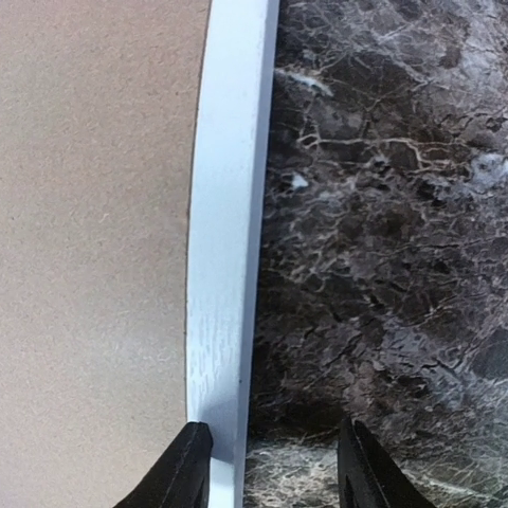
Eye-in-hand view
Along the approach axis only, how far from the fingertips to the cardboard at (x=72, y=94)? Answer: 5.1 cm.
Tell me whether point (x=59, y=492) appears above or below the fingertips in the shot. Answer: Below.
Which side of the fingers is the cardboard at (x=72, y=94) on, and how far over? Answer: Left: 6.8 cm.
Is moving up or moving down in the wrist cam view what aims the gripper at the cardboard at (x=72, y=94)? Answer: Up.
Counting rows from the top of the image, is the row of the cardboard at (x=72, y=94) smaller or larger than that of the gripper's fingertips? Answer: Smaller.
